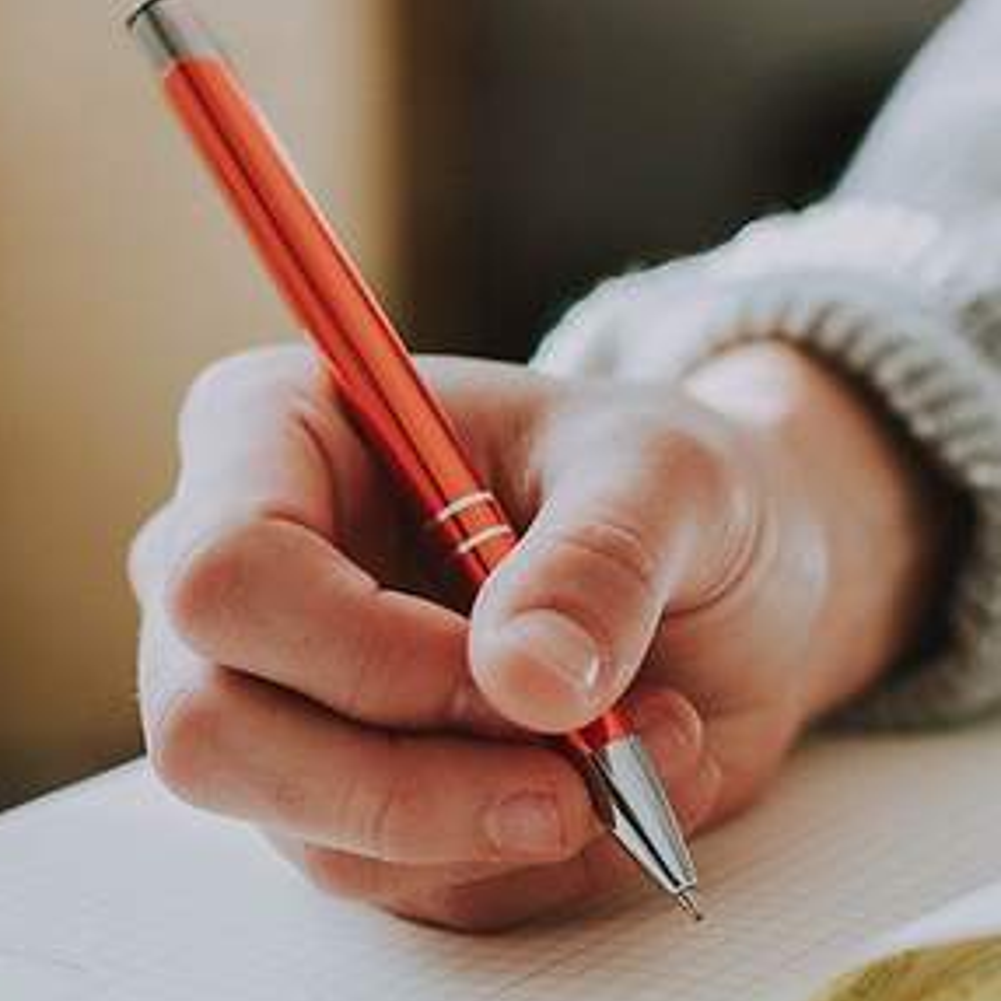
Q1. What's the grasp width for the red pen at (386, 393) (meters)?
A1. 0.009 meters

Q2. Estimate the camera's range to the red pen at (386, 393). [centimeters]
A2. 51.3 centimeters

